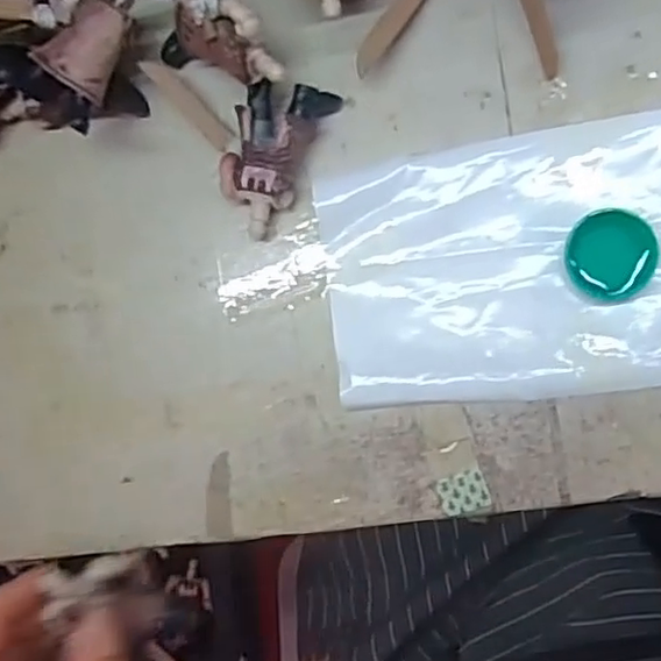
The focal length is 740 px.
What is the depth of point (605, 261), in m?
0.263
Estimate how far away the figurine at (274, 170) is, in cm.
28.6
